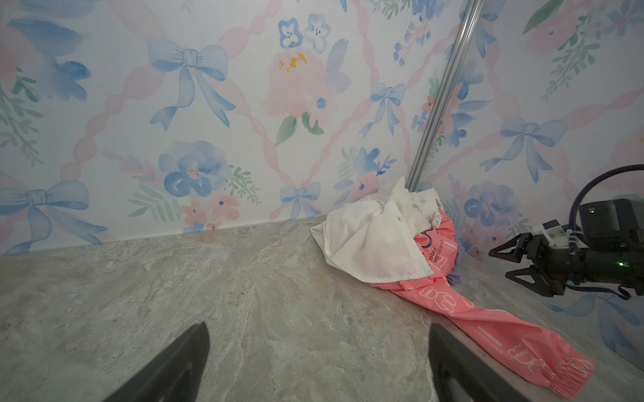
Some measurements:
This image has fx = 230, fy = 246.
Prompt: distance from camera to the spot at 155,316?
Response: 366 mm

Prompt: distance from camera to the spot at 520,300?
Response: 577 mm

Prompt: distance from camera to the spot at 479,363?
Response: 71 mm

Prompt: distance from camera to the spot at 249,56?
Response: 509 mm

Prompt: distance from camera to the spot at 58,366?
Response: 284 mm

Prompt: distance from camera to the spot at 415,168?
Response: 945 mm

